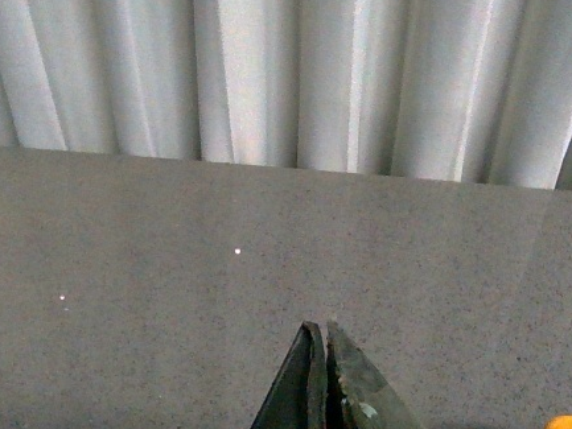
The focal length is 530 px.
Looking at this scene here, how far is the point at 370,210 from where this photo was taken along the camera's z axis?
25.09 inches

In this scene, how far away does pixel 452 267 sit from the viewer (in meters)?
0.537

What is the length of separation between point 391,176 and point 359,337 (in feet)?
1.135

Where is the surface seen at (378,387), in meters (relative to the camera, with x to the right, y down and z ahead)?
(0.014, 0.026, 0.078)

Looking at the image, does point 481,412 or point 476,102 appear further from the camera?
point 476,102

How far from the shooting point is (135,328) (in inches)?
17.64

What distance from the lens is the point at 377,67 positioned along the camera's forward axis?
0.662 metres

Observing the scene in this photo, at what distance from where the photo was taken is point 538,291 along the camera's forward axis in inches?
19.92

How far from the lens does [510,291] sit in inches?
19.87

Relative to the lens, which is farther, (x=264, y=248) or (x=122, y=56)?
(x=122, y=56)

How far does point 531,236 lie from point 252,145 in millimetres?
358

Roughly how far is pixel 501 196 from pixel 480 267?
0.592 feet

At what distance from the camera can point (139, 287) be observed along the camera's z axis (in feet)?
1.631

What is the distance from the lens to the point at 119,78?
0.669 metres

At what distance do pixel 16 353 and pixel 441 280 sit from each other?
0.387m

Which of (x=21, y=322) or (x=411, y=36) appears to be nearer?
(x=21, y=322)

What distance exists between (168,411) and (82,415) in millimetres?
61

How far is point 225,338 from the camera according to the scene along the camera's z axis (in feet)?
1.439

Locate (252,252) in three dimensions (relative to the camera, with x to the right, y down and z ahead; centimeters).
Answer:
(-3.5, 4.0, 55.2)

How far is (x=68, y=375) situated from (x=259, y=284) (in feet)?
0.613

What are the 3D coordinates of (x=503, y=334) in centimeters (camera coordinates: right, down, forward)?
(18.6, 10.3, 45.1)

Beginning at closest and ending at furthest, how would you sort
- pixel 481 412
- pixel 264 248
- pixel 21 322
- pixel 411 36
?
pixel 481 412 → pixel 21 322 → pixel 264 248 → pixel 411 36

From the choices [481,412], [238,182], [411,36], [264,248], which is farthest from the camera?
[238,182]
